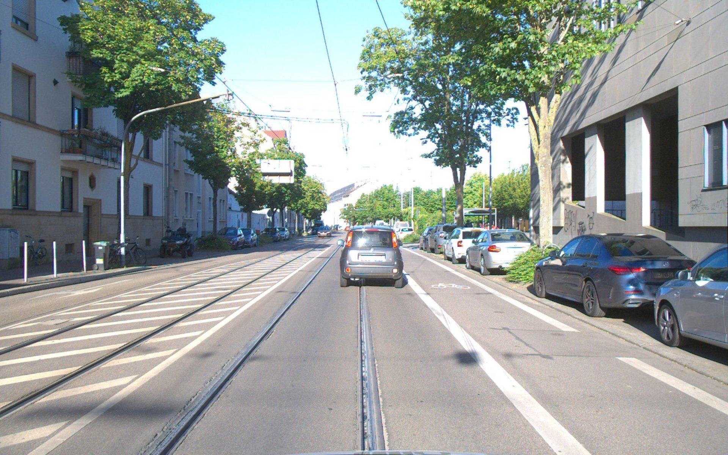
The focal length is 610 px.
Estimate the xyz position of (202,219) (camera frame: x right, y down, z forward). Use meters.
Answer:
(-13.08, -0.34, 47.90)

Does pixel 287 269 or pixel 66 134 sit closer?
pixel 287 269

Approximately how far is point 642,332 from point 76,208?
23798 millimetres

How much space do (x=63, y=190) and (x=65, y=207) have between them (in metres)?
0.74

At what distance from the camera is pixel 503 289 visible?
1549 cm

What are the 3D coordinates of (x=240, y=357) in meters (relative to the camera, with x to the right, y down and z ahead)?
(-1.51, 1.50, 7.18)

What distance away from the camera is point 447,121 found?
1242 inches

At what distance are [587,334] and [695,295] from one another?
1736 millimetres

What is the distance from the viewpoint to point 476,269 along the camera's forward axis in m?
22.0

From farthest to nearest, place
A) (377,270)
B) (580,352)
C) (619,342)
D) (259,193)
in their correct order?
(259,193)
(377,270)
(619,342)
(580,352)

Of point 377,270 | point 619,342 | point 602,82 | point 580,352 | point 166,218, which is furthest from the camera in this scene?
point 166,218

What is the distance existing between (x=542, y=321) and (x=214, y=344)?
5.54 m

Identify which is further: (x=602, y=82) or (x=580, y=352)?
(x=602, y=82)

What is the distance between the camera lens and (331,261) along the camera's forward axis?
85.9 feet

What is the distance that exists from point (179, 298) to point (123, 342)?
4.92 metres

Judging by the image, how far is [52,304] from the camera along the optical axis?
41.6 ft

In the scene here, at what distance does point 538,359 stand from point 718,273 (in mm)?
2608

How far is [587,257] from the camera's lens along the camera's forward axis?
37.6 ft

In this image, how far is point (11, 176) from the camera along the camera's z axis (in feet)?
69.1

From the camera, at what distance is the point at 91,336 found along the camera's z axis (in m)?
8.66

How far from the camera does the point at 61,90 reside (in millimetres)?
24685

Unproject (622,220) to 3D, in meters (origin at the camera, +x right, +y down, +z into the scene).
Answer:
(9.13, -0.12, 22.17)

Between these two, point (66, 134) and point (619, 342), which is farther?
point (66, 134)
